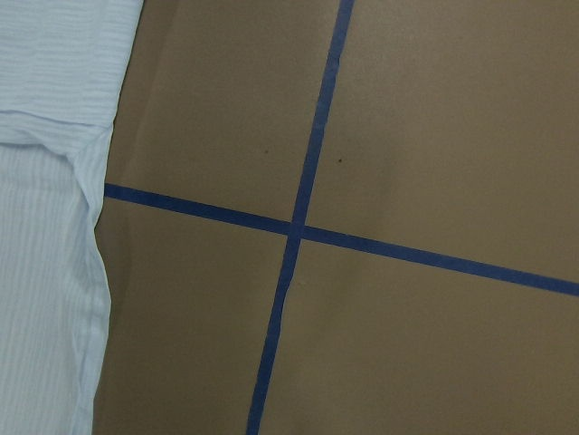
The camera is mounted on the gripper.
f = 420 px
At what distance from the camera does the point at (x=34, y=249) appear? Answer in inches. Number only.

11.7

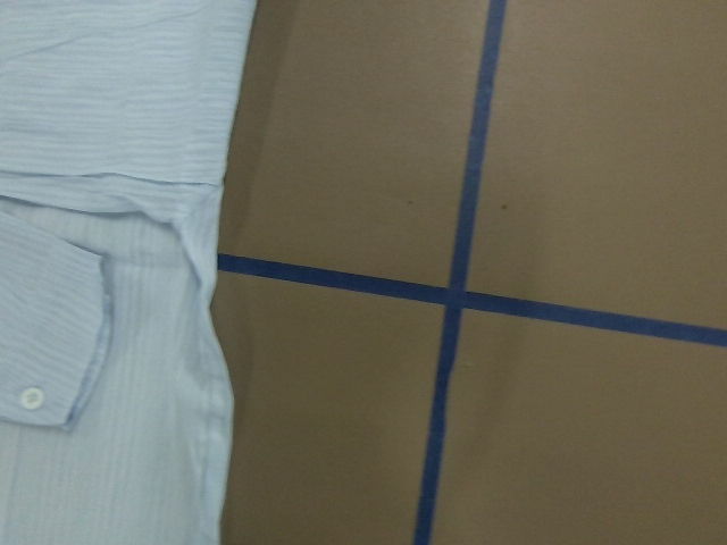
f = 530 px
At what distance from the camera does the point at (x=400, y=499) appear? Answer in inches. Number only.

11.7

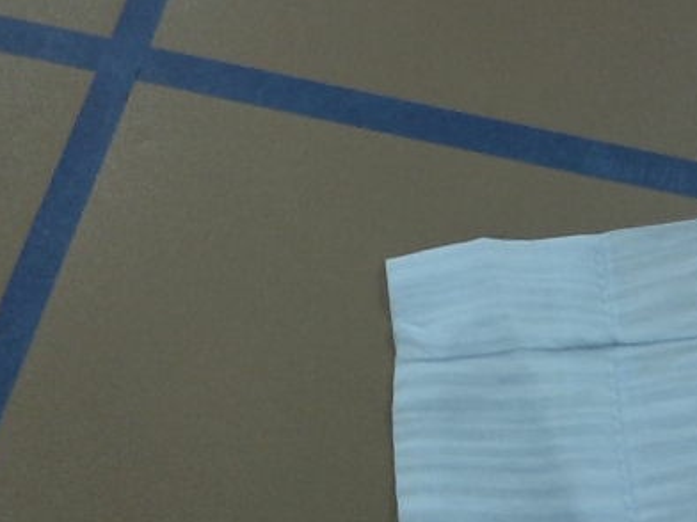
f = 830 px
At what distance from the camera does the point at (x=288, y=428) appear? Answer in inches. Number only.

6.9

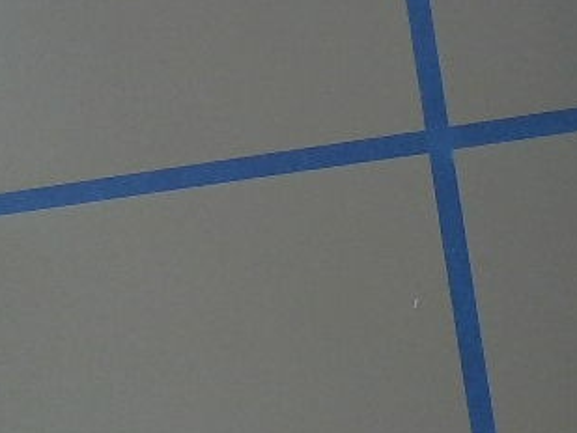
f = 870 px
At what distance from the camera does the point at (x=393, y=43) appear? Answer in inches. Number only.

14.8

